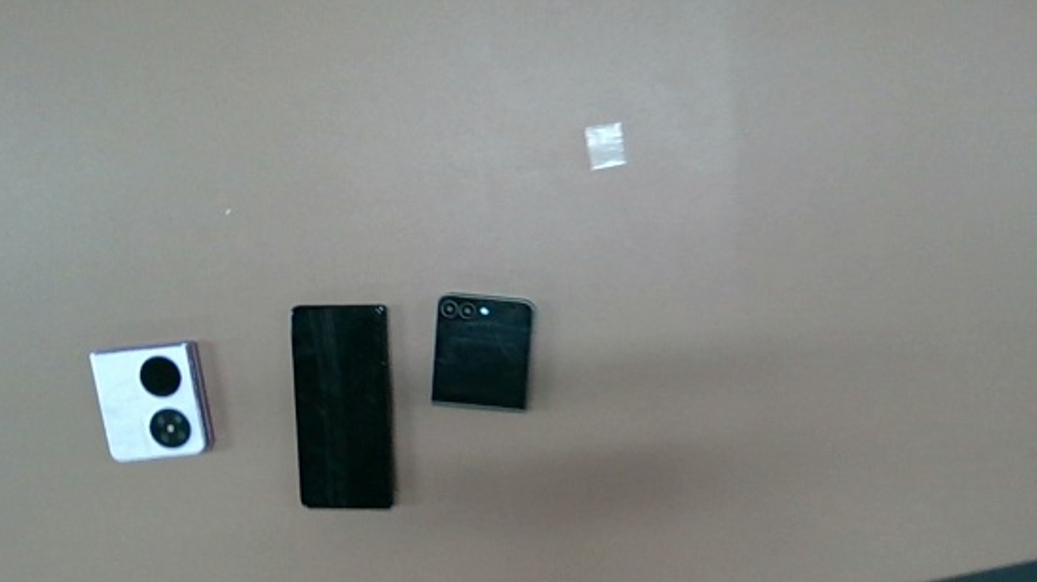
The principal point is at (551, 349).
Input: Along the camera axes (x forward, y right, z up), how far is the squarish black phone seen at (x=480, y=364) from the camera in each direction? Give signed values in inches.
Output: (21.6, -2.1, -0.5)
